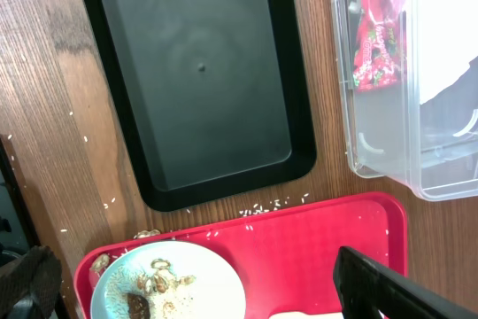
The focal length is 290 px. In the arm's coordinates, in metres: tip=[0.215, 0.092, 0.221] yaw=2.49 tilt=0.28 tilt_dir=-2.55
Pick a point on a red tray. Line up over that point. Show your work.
Red tray: at (278, 245)
Spot straight below the gripper: (178, 150)
Offset right in the picture ≈ 0.124 m
Offset up in the picture ≈ -0.122 m
Picture right, in the arm's axes = (cos(yaw), sin(yaw)) = (cos(2.49), sin(2.49)) = (-0.795, 0.606)
Picture up, in the arm's axes = (-sin(yaw), cos(yaw)) = (-0.606, -0.795)
Move = offset right × picture right + offset up × picture up = 0.124 × (-0.795, 0.606) + (-0.122) × (-0.606, -0.795) = (-0.025, 0.172) m
Target = tip + move = (0.215, 0.092) + (-0.025, 0.172) = (0.190, 0.264) m
Distance to move = √((-0.025)² + 0.172²) = 0.174 m
Lined up before the move (within 0.02 m)? 0.174 ≥ 0.02, so no
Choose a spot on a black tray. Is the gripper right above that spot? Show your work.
Black tray: at (201, 57)
Spot straight below the gripper: (178, 150)
Offset right in the picture ≈ 0.025 m
Offset up in the picture ≈ 0.101 m
Picture right, in the arm's axes = (cos(yaw), sin(yaw)) = (cos(2.49), sin(2.49)) = (-0.795, 0.606)
Picture up, in the arm's axes = (-sin(yaw), cos(yaw)) = (-0.606, -0.795)
Move = offset right × picture right + offset up × picture up = 0.025 × (-0.795, 0.606) + 0.101 × (-0.606, -0.795) = (-0.081, -0.065) m
Target = tip + move = (0.215, 0.092) + (-0.081, -0.065) = (0.134, 0.027) m
Distance to move = √((-0.081)² + (-0.065)²) = 0.104 m
Lined up (within 0.02 m)? 0.104 ≥ 0.02, so no
